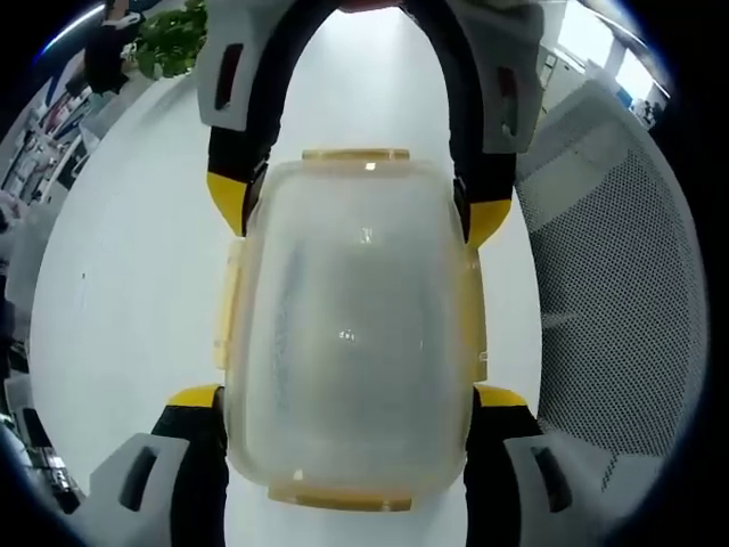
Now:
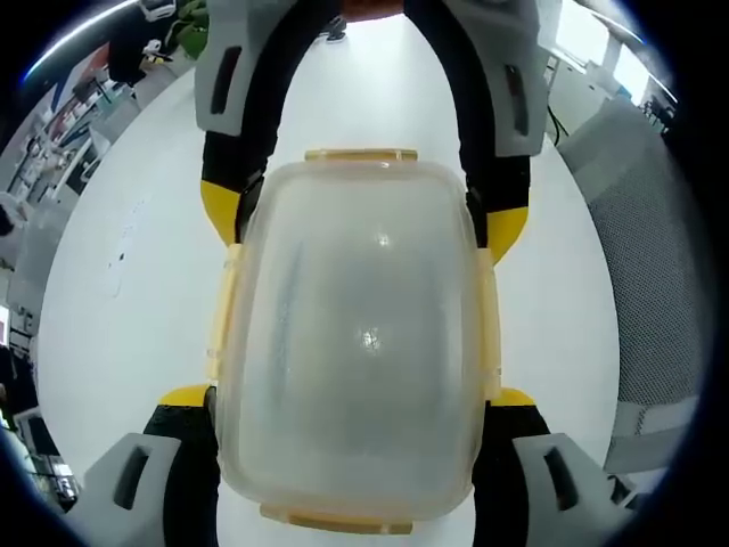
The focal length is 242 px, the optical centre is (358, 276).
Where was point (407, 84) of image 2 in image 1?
[325, 91]
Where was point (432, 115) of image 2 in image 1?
[330, 128]
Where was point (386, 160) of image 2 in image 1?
moved
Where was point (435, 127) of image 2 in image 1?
[326, 142]
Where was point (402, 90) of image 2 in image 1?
[315, 100]
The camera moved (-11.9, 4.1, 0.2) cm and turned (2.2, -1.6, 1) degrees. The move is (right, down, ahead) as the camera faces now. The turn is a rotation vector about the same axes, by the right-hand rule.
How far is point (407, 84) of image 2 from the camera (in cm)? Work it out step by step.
In image 1: (325, 91)
Lens distortion: too large to triangulate
Estimated depth ≈ 27.7 cm
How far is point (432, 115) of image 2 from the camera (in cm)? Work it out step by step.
In image 1: (330, 128)
Lens distortion: too large to triangulate
Estimated depth ≈ 24.0 cm
